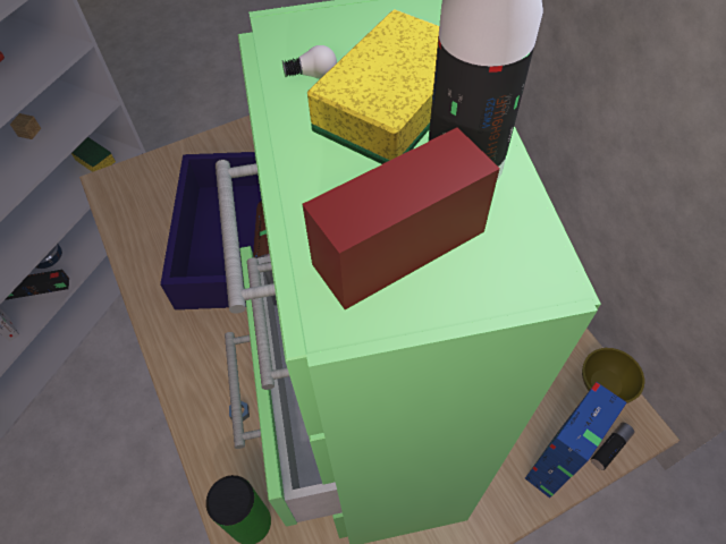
What depth does the camera see the bowl located at (614, 373) at?
86.7 cm
The sponge located at (379, 90) closer than 70 cm to the lens?
Yes
Find the real distance, not the image one, between the battery located at (613, 445) and the bowl located at (614, 373).
11.5 cm
In this picture, how far from the camera is point (425, 237)?
30.8 cm
distance from camera to the block located at (399, 215)?
28.4 cm
Based on this photo, what's the distance between point (235, 183) and the block located at (399, 215)?
83.3 cm
Depth check: which is nearer the camera, point (591, 375) or point (306, 465)?
Point (306, 465)
